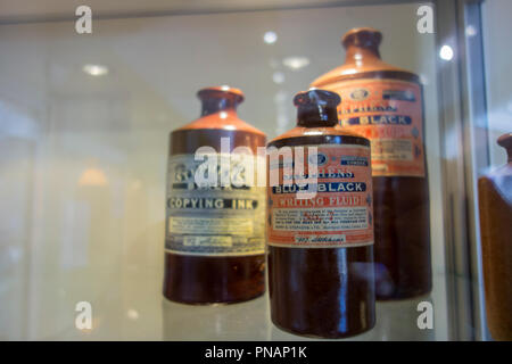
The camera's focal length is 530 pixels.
range to the paper label on bottle located at (327, 204): 15 in
the surface at (128, 222) observed depth: 23 in
camera-to-tall ink bottle located at (391, 159) distance: 18 in
the surface at (93, 92) depth estimate: 22 in
the surface at (186, 90) or the surface at (511, 261) farther away: The surface at (186, 90)
